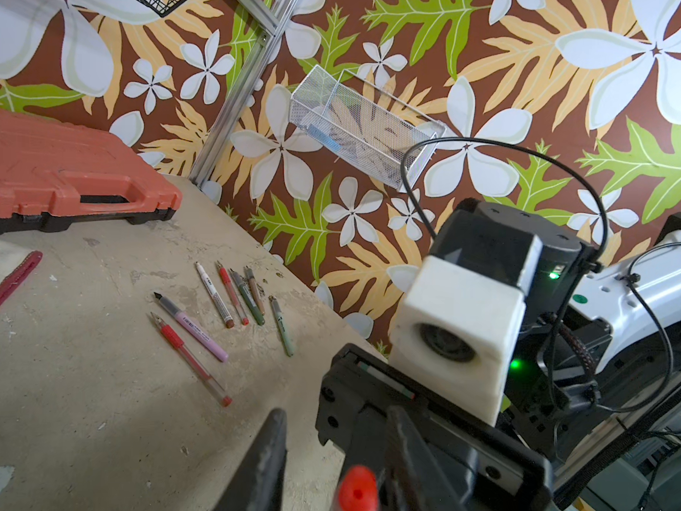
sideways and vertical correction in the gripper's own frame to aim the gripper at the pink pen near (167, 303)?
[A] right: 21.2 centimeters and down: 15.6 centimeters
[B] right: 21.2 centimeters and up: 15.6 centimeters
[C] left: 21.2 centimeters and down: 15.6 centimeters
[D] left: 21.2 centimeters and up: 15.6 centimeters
C

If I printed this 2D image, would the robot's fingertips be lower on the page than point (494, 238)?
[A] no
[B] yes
B

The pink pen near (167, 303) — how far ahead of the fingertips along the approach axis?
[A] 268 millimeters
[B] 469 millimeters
A

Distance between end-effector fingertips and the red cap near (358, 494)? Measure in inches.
0.7 inches

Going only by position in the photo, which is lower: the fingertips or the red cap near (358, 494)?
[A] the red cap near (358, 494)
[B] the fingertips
A

